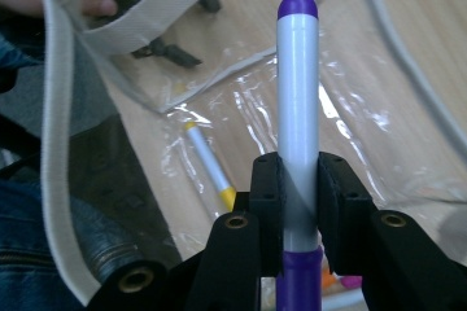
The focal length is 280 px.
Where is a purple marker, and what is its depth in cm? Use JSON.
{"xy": [299, 281], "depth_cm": 10.0}
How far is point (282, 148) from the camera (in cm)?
10.7
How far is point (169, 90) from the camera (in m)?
0.34
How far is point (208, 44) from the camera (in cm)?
35.5
